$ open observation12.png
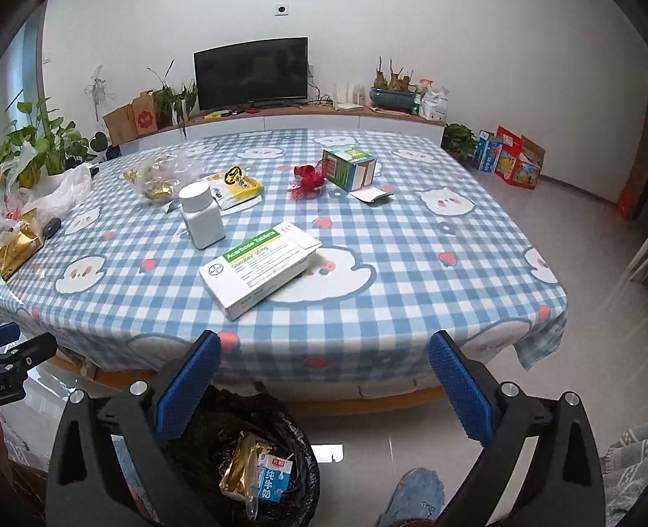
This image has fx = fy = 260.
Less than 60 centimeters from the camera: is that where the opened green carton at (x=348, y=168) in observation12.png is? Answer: Yes.
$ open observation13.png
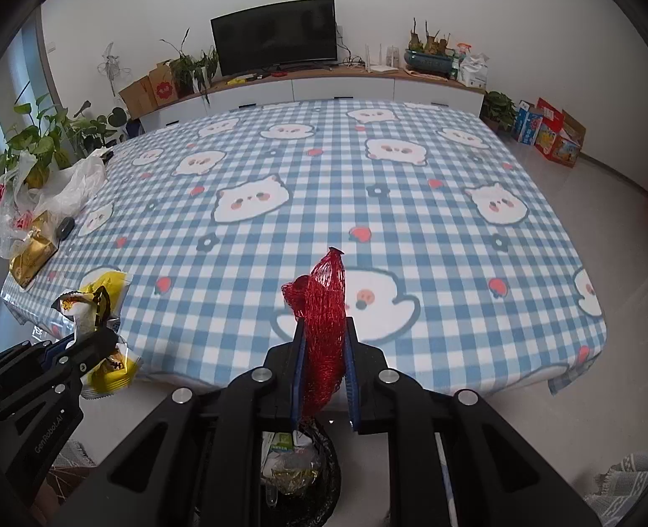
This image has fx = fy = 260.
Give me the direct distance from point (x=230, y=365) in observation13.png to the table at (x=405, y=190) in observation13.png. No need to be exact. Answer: 28 centimeters.
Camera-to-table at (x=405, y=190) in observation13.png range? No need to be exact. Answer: 31 centimeters.
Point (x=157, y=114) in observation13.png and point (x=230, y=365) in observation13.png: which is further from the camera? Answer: Point (x=157, y=114) in observation13.png.
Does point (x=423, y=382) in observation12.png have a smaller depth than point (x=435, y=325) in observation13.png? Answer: No.
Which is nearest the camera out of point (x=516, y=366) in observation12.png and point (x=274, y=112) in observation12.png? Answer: Point (x=516, y=366) in observation12.png.
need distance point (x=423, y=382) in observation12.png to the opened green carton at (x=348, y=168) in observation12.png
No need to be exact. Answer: 38 centimeters.
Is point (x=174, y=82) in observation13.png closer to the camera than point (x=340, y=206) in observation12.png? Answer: No.
